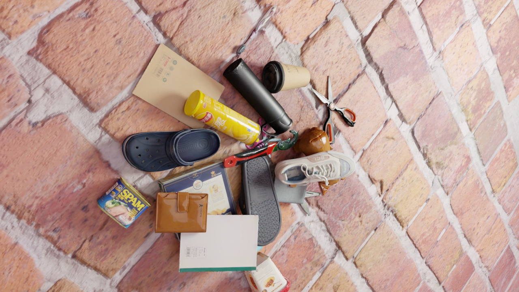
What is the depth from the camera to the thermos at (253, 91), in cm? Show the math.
Edge pixels: (230, 64), (286, 131)
Physical size across the view ≈ 24.7 cm
Apparent size = √((286 - 230)² + (131 - 64)²) = 87 px
Focal length ≈ 370 px
Distance from the camera = focal length · physical size / apparent size = 370 · 24.7 / 87 = 105.0 cm
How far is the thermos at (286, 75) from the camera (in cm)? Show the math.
Edge pixels: (261, 80), (308, 70)
Physical size across the view ≈ 14.0 cm
Apparent size = √((308 - 261)² + (80 - 70)²) = 48 px
Distance from the camera = focal length · physical size / apparent size = 370 · 14.0 / 48 = 107.9 cm
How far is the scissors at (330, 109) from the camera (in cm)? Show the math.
Edge pixels: (327, 77), (356, 119)
Physical size across the view ≈ 16.9 cm
Apparent size = √((356 - 327)² + (119 - 77)²) = 51 px
Distance from the camera = focal length · physical size / apparent size = 370 · 16.9 / 51 = 122.6 cm
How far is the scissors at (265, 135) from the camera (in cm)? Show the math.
Edge pixels: (245, 146), (267, 124)
Physical size across the view ≈ 9.2 cm
Apparent size = √((267 - 245)² + (146 - 124)²) = 31 px
Distance from the camera = focal length · physical size / apparent size = 370 · 9.2 / 31 = 109.8 cm
